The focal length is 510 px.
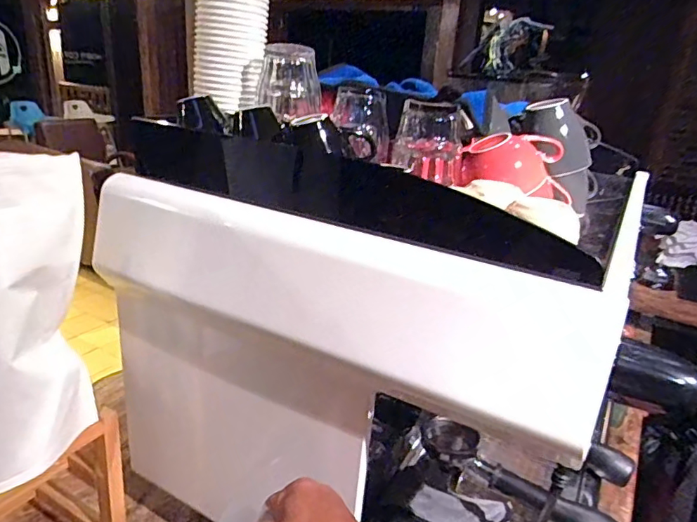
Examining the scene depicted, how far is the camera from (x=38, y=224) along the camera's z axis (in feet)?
1.371

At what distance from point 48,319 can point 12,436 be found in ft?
0.326

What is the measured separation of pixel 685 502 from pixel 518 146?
3.804 feet

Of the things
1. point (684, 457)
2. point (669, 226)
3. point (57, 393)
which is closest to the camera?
point (57, 393)

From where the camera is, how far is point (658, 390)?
0.354 m

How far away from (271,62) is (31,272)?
294 millimetres

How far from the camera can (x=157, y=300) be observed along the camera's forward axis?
21.04 inches

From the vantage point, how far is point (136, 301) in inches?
22.10

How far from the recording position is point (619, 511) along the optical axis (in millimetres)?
778

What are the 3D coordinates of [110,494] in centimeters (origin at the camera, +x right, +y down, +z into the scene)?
(-26.2, 25.8, 56.8)

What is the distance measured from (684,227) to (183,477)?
1687mm

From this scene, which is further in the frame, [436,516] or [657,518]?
[657,518]

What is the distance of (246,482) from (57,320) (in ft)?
0.825

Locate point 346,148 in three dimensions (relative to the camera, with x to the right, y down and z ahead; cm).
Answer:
(-0.2, -10.2, 46.4)

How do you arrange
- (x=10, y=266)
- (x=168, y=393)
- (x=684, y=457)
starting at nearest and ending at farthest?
(x=10, y=266), (x=168, y=393), (x=684, y=457)

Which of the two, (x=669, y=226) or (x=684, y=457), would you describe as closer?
(x=669, y=226)

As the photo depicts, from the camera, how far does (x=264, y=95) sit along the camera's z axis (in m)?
0.527

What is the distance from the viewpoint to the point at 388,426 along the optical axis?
55.2 cm

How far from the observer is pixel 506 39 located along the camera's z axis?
1.095 metres

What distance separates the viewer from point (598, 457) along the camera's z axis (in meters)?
0.626

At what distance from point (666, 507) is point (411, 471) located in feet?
3.356

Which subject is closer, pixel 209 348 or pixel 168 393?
pixel 209 348

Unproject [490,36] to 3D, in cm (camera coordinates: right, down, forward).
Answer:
(30.5, -48.2, 110.2)
